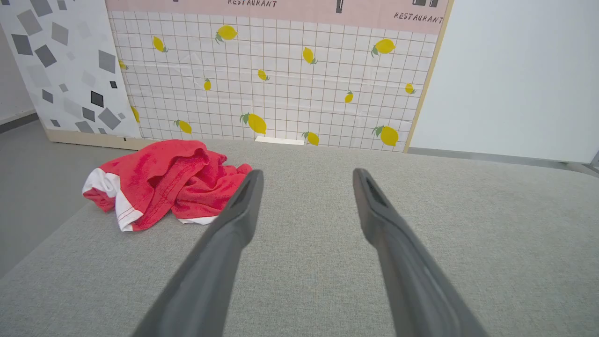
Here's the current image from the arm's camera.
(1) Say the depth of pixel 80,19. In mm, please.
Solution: Around 847mm.
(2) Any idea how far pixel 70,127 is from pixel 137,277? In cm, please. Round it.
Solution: Somewhere around 135cm.
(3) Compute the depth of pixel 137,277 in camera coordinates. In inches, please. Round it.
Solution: I'd estimate 9in.
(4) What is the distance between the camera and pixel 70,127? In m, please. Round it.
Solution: Approximately 1.11m.
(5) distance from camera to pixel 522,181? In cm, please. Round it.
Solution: Around 43cm.
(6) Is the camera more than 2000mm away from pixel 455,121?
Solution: Nope
